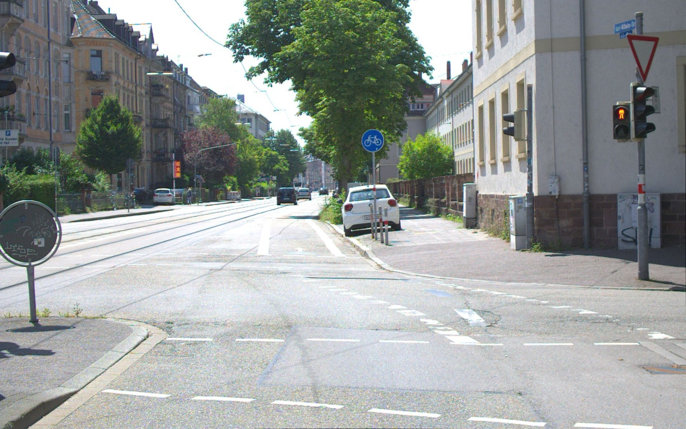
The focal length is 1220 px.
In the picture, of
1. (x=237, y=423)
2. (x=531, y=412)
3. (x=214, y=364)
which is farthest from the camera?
(x=214, y=364)

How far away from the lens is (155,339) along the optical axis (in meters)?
12.0

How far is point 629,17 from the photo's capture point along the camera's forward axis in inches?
922

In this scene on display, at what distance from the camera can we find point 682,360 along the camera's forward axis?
36.4 ft

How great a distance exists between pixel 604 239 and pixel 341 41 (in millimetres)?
29408

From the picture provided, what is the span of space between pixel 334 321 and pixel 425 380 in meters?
4.11

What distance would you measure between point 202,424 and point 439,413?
170 centimetres

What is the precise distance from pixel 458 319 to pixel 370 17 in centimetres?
3983

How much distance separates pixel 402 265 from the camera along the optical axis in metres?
24.3

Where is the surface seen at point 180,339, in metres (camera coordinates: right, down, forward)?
(-1.57, 1.26, 12.04)

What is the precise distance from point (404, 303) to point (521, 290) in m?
3.51

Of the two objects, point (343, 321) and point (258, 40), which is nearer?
point (343, 321)

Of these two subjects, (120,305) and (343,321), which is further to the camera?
(120,305)

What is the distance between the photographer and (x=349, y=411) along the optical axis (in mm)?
8388

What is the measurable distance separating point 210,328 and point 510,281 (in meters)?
8.44

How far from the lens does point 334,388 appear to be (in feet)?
30.9

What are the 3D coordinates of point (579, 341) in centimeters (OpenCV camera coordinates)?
(239, 131, 1225)

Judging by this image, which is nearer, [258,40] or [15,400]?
[15,400]

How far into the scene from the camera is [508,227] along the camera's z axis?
29.9 metres

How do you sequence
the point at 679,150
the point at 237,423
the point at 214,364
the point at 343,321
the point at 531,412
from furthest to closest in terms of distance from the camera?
1. the point at 679,150
2. the point at 343,321
3. the point at 214,364
4. the point at 531,412
5. the point at 237,423

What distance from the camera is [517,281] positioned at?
20.2m

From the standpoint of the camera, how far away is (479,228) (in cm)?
3502

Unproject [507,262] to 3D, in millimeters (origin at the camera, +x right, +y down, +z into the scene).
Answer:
(3129, 974, 22902)
